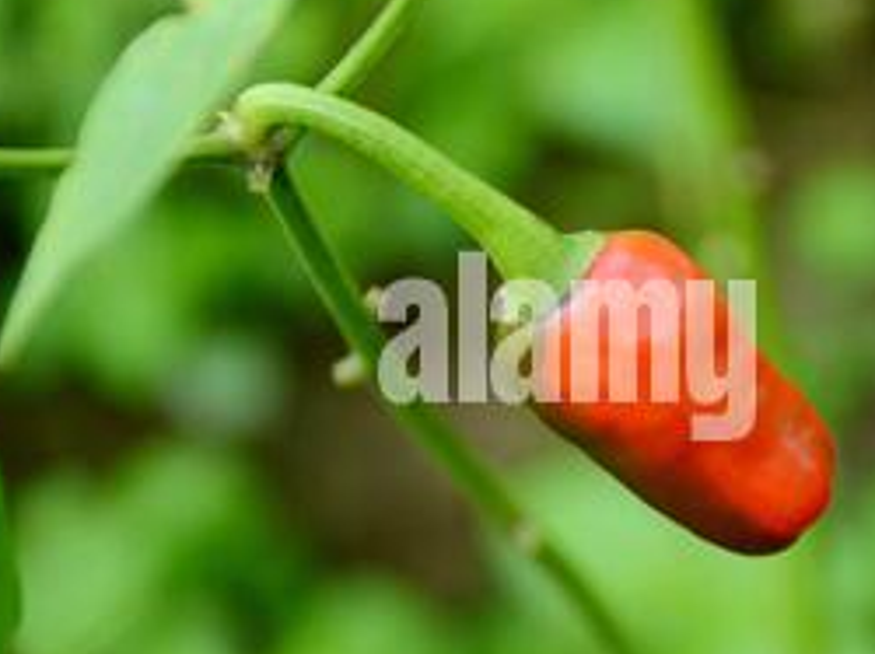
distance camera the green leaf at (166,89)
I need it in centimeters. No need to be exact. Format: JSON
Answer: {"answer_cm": 25}
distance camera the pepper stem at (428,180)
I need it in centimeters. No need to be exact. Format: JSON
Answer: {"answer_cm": 27}
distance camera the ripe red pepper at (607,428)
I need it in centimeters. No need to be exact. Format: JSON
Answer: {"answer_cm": 27}
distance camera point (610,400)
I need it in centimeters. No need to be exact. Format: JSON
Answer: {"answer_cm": 27}
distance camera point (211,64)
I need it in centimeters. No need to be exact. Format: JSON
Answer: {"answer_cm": 25}
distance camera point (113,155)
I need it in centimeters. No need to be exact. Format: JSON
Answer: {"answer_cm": 24}
